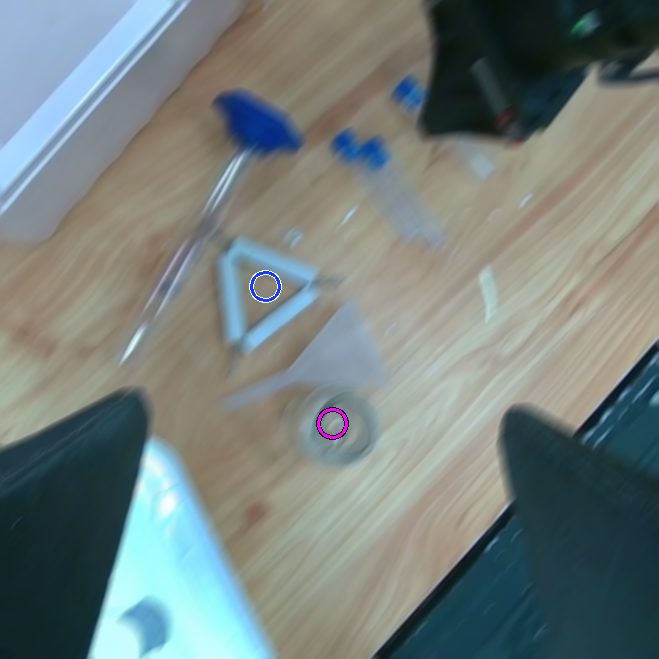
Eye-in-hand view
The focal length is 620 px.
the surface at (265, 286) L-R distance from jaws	0.040m left
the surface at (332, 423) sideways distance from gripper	0.003m right
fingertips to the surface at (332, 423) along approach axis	0.084m
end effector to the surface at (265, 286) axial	0.189m
